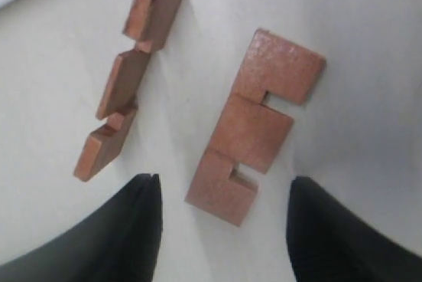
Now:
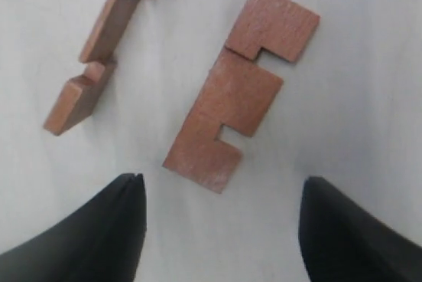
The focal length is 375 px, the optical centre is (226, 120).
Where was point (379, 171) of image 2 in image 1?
[401, 209]
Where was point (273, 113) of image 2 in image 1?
[285, 150]
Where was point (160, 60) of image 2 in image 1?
[176, 104]
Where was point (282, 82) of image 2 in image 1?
[293, 121]
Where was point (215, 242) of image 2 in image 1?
[239, 270]
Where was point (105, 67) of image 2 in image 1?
[124, 117]
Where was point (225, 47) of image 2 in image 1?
[233, 92]
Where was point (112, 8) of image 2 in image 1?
[120, 71]
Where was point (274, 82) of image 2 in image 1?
[285, 121]
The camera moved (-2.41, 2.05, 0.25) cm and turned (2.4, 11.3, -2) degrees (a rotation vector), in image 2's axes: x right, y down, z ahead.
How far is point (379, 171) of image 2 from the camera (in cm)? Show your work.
Match in image 1: (401, 209)
Lens distortion: small
Without the rotation = (401, 209) rotated by (-2.4, -11.3, 2) degrees = (316, 224)
Parallax in x = 316 − 379 = -63 px
Pixels from centre = 316 − 226 = 90 px
Depth = (focal length × move right − pixels from centre × move ahead) / parallax = (375 × (-2.41) − 90 × 0.25) / (-63) = (-903.75 − 22.5) / (-63) = -926.25 / (-63) = 14.7 cm
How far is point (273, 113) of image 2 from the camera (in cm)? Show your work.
Match in image 1: (285, 150)
Lens distortion: small
Without the rotation = (285, 150) rotated by (-2.4, -11.3, 2) degrees = (209, 166)
Parallax in x = 209 − 273 = -64 px
Pixels from centre = 209 − 226 = -17 px
Depth = (focal length × move right − pixels from centre × move ahead) / parallax = (375 × (-2.41) − (-17) × 0.25) / (-64) = (-903.75 − (-4.25)) / (-64) = -899.5 / (-64) = 14.1 cm
